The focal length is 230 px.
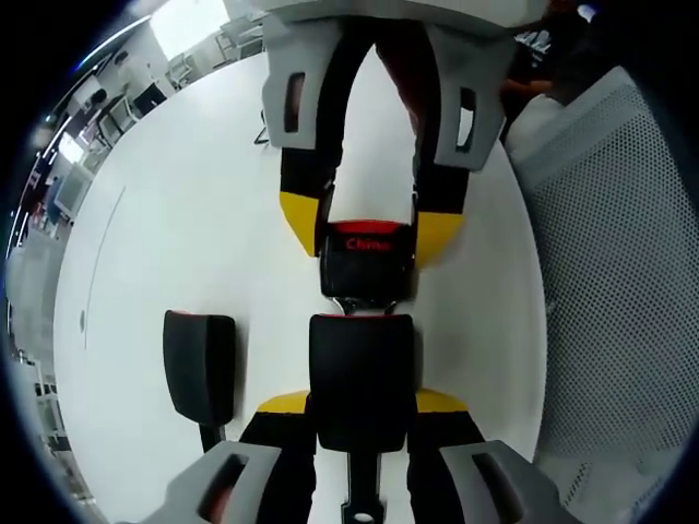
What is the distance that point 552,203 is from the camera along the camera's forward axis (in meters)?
0.143

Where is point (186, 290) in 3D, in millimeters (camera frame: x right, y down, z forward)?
(-143, 10, 151)

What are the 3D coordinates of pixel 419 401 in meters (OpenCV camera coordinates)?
(0.025, 0.051, 0.085)

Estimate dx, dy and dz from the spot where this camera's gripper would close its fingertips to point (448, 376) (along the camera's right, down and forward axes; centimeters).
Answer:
(4.9, 0.0, 0.8)

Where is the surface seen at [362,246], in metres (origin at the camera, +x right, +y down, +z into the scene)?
(0.001, -0.017, 0.121)

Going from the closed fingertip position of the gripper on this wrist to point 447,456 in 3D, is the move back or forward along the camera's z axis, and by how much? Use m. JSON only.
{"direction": "back", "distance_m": 0.068}

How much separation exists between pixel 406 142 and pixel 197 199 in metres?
0.206

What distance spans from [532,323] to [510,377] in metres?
0.040

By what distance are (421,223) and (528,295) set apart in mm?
101

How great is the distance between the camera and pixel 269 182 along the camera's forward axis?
17.2cm

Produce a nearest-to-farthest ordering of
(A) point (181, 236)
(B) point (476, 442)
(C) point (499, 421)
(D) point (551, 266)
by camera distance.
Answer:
(B) point (476, 442) < (C) point (499, 421) < (D) point (551, 266) < (A) point (181, 236)

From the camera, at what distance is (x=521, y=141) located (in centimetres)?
15.7

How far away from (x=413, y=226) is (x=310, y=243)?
0.059 metres

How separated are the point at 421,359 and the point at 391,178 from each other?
130 mm

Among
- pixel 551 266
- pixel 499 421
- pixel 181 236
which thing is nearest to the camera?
pixel 499 421

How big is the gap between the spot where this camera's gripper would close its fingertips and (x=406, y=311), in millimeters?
50

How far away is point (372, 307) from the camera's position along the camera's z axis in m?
0.132

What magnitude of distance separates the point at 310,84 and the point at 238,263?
0.130m

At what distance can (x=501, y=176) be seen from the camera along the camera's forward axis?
160mm

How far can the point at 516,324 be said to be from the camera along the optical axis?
0.418ft

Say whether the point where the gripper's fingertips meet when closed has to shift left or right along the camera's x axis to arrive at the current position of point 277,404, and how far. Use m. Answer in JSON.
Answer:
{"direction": "left", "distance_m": 0.038}

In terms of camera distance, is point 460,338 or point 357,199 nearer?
point 460,338

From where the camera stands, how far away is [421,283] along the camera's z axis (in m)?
0.140

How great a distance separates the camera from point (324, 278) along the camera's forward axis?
0.410ft

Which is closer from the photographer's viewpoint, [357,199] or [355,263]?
[355,263]

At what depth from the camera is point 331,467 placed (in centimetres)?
11.1
